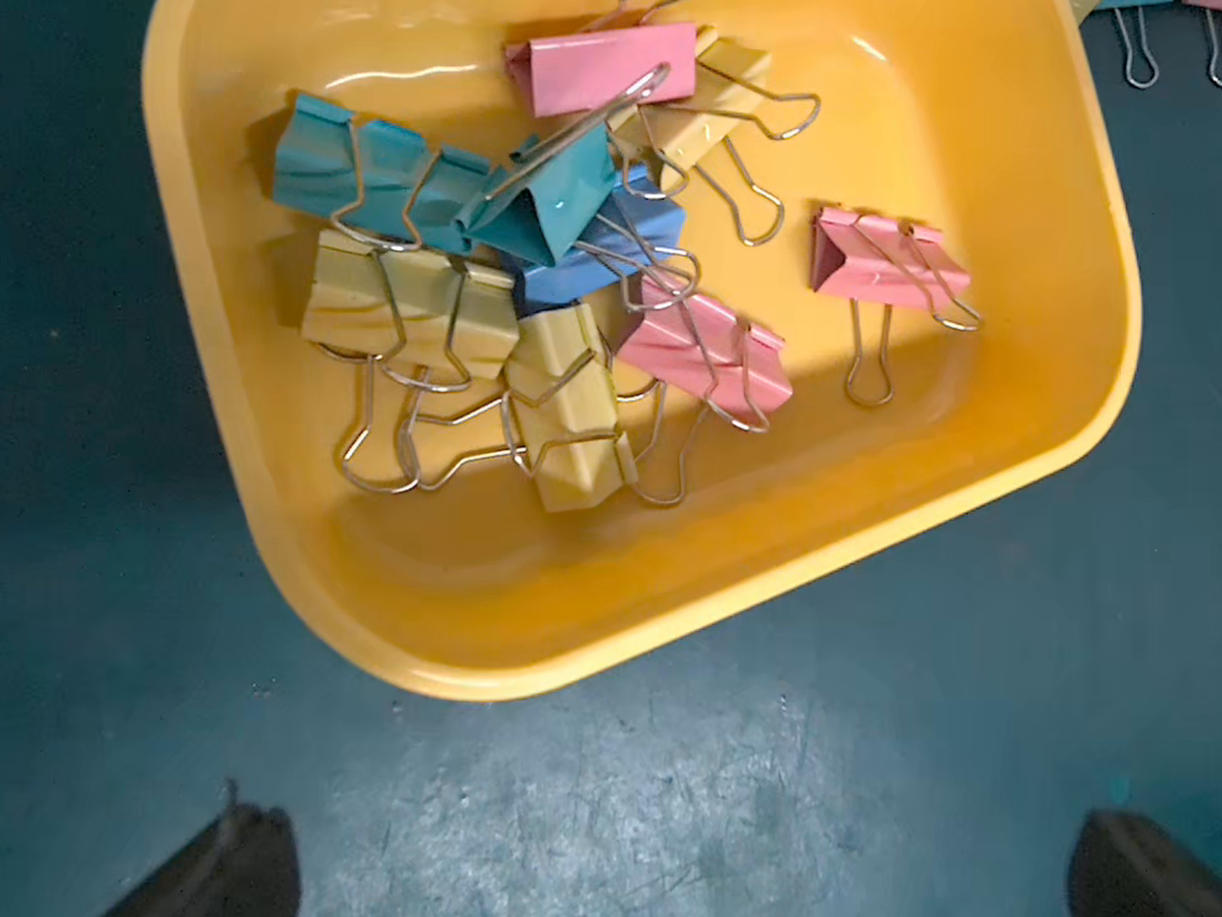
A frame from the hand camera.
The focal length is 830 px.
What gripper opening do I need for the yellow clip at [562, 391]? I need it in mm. 28mm
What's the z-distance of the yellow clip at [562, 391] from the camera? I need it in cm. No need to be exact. That's 22cm.
